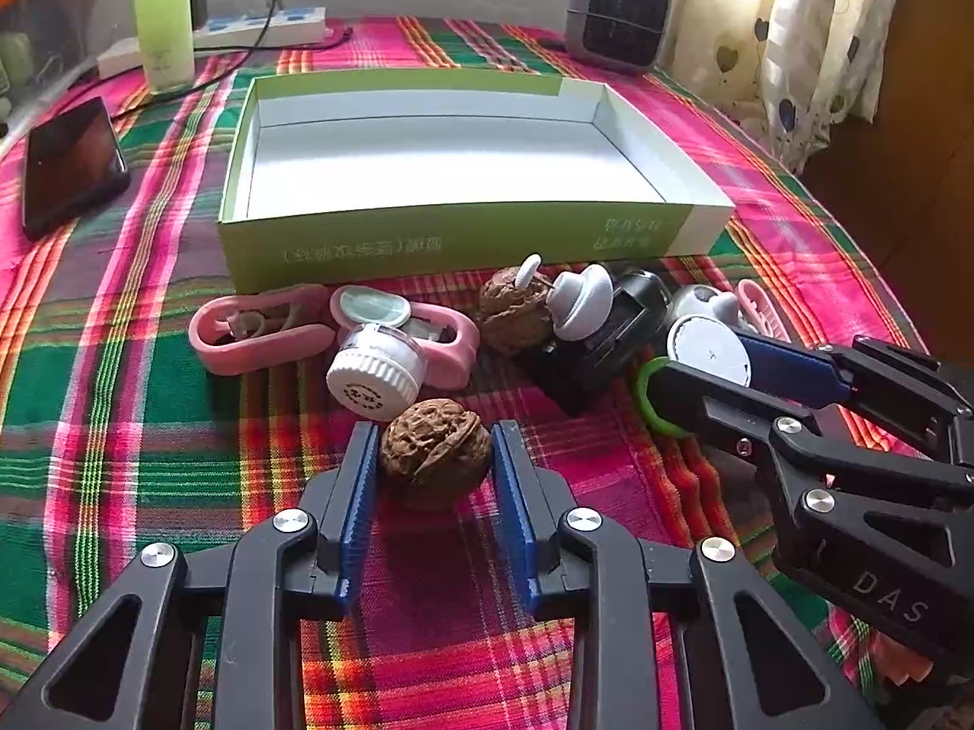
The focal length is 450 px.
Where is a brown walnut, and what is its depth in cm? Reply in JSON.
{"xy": [434, 458], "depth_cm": 10.5}
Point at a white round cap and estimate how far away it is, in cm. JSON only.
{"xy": [372, 368], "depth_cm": 12.1}
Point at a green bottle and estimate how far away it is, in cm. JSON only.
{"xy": [164, 7], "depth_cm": 23.9}
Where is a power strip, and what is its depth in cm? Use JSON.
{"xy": [252, 25], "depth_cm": 35.0}
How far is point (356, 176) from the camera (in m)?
0.219
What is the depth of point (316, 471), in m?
0.127
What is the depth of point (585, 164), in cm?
25.8
